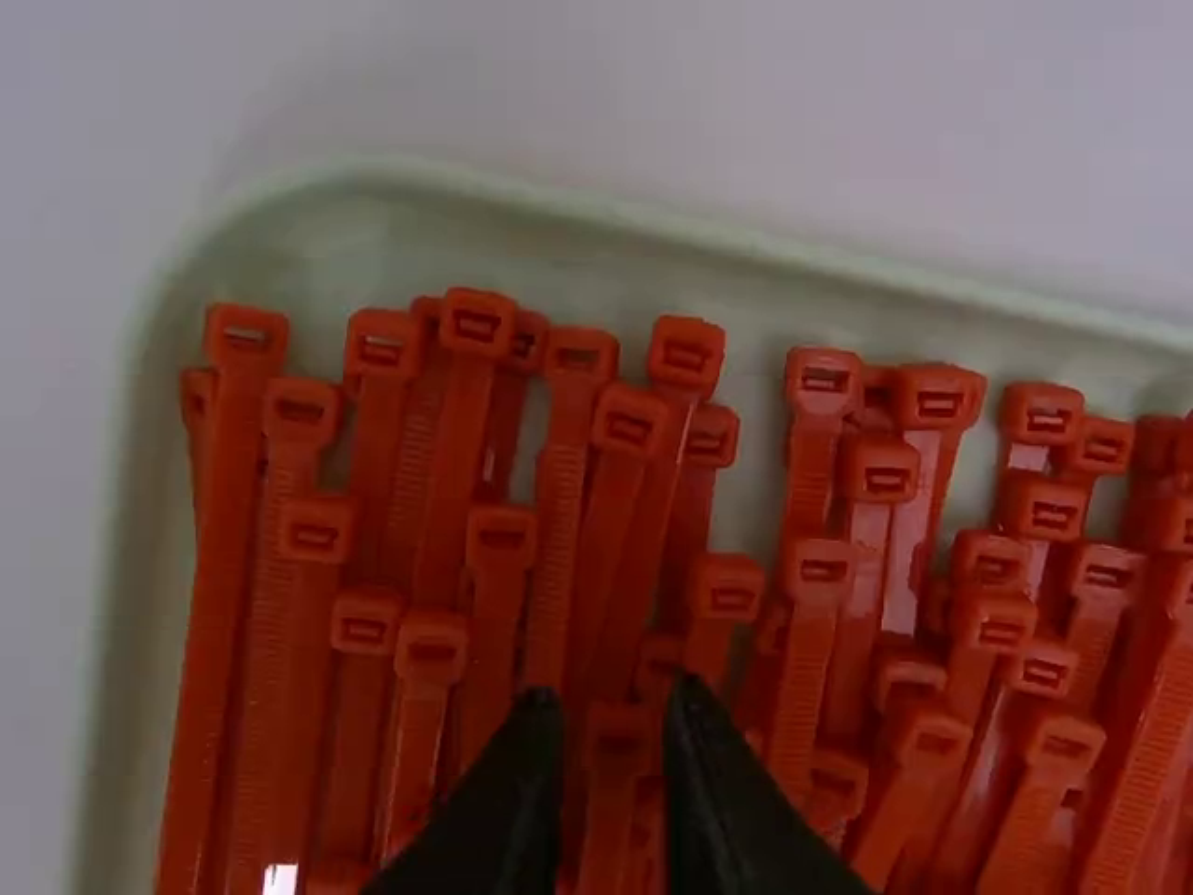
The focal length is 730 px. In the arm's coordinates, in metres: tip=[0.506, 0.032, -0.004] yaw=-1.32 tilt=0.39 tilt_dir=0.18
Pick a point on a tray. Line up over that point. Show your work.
Tray: at (325, 243)
Going straight down, the gripper lands at: (614, 696)
Offset right in the image ~ -0.038 m
Offset up in the image ~ 0.062 m
Image right, in the arm's axes = (cos(yaw), sin(yaw)) = (cos(-1.32), sin(-1.32)) = (0.248, -0.969)
Image up, in the arm's axes = (-sin(yaw), cos(yaw)) = (0.969, 0.248)
Move = offset right * image right + offset up * image up = -0.038 * (0.248, -0.969) + 0.062 * (0.969, 0.248) = (0.051, 0.052) m
New position = tip + move = (0.506, 0.032) + (0.051, 0.052) = (0.557, 0.084) m
Length of the move = sqrt(0.051**2 + 0.052**2) = 0.073 m
Lined up before the move (within 0.02 m)? 0.073 >= 0.02, so no
